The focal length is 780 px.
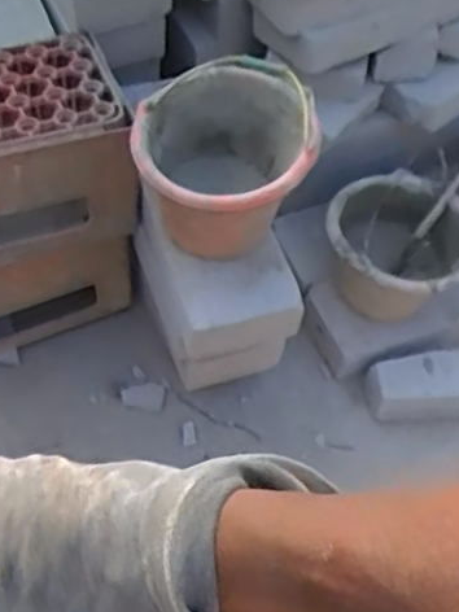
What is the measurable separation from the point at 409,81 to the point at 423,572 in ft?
5.517

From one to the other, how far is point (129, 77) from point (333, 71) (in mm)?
433

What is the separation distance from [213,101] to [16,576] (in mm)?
1163

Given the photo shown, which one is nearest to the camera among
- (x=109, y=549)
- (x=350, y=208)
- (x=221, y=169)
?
(x=109, y=549)

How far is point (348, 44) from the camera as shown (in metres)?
1.592

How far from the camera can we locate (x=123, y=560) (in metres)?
0.265

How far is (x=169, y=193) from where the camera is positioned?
1211 mm

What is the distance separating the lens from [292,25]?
151.6 cm

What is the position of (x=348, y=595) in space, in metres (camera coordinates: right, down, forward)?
(0.032, 0.079, 0.216)

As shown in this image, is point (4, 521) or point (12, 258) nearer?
point (4, 521)

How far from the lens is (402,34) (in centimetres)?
165.2

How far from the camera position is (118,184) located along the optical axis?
1421mm

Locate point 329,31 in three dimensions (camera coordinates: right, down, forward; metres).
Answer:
(0.192, -0.536, 1.557)

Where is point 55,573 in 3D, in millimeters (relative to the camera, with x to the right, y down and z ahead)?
(-65, 99, 281)

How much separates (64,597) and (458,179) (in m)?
1.571

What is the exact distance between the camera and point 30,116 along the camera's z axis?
4.357ft

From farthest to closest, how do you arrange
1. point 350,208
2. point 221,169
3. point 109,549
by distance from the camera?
point 350,208
point 221,169
point 109,549

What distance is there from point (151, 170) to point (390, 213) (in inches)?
24.60

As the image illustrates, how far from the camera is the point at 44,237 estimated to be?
147.4 centimetres

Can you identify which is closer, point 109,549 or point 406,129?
point 109,549

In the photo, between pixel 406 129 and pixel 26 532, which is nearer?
pixel 26 532

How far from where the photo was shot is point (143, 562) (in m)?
0.260

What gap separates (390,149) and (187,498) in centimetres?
164.9
